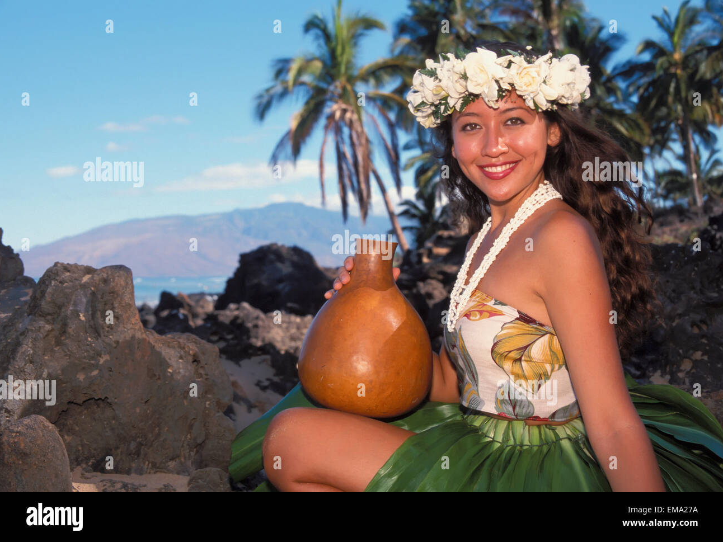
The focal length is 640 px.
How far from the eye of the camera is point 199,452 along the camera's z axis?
12.0 feet

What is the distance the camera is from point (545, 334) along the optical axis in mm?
2228

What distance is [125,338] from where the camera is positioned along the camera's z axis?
128 inches

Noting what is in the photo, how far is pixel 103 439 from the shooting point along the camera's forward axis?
3198 millimetres

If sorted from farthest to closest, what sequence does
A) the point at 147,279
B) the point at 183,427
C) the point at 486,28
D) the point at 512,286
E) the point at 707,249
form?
the point at 147,279 > the point at 486,28 > the point at 707,249 > the point at 183,427 > the point at 512,286

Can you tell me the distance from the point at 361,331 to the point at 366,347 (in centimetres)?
6

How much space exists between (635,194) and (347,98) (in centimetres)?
2267

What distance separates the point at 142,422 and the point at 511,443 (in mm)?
1965

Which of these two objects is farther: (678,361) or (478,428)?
(678,361)

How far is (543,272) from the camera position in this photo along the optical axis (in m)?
2.13

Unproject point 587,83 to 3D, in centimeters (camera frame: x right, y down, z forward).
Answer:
(88, -74, 249)

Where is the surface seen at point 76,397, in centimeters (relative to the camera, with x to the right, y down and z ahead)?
(-140, 62, 313)

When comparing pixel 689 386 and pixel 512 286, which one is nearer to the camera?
pixel 512 286

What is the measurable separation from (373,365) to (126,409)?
5.18 ft

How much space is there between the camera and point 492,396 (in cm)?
239

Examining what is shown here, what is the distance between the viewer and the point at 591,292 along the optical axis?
6.60 ft

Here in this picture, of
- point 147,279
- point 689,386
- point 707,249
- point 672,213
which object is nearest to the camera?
point 689,386

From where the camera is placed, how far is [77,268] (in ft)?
10.8

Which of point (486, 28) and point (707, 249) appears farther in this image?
point (486, 28)

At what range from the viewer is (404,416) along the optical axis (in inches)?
107

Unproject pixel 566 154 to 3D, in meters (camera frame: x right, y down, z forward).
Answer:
(0.84, -0.48, 2.60)

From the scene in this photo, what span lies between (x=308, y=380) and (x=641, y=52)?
33.9 m
